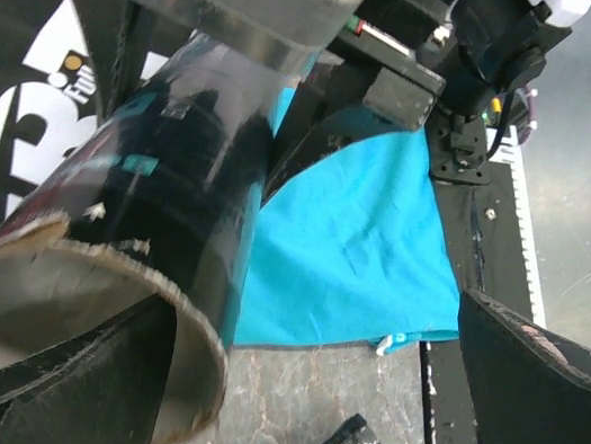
Would the teal cloth at (351, 281) need to travel left to come in line with the gripper, which stays still?
(A) Yes
(B) No
-> (A) Yes
Does a forward translation of 80 millimeters leave the gripper's fingertips short of the point level with the teal cloth at (351, 281)?
(A) Yes
(B) No
-> (A) Yes
